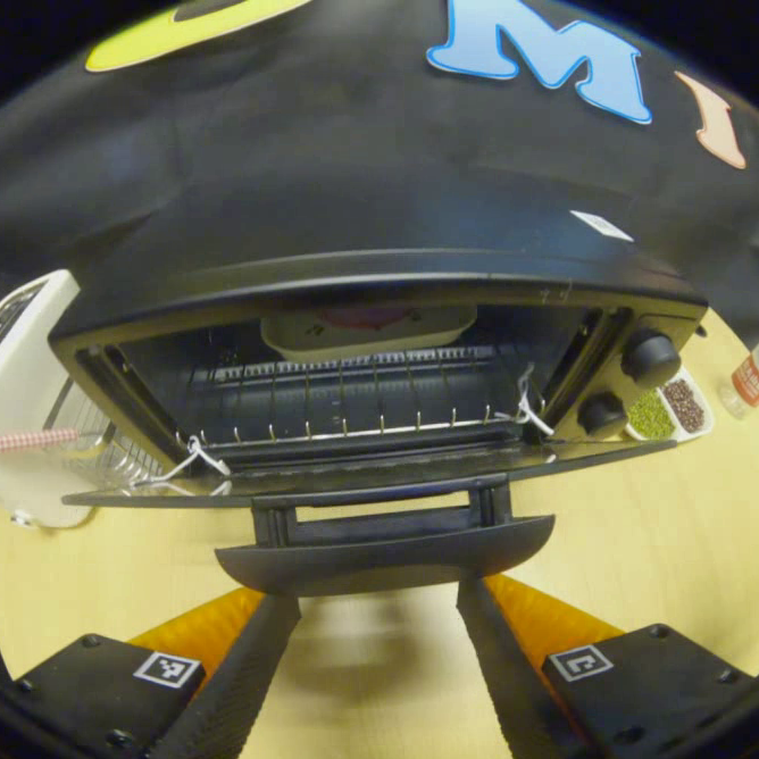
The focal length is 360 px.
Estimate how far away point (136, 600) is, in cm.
20.3
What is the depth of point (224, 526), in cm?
24.3
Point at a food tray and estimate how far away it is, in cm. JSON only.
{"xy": [368, 331], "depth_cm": 26.4}
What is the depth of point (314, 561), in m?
0.103
